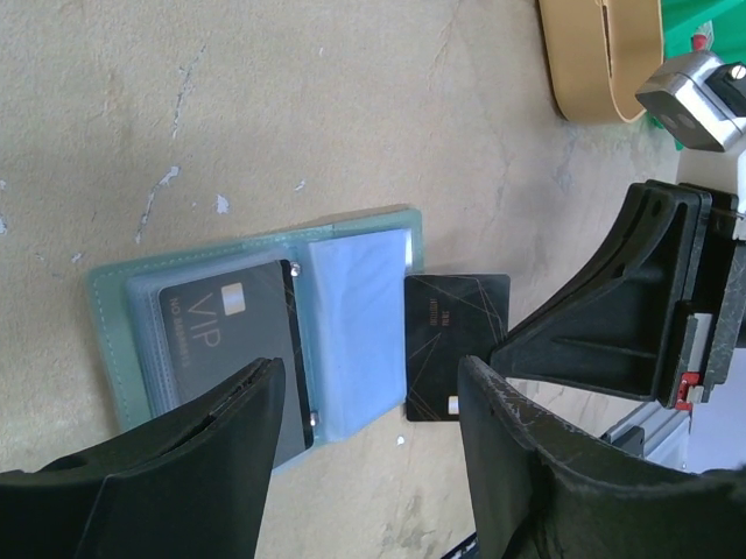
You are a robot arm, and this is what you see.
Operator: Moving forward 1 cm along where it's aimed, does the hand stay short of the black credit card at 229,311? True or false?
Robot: True
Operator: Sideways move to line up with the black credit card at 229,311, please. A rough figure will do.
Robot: Roughly 0.05 m left.
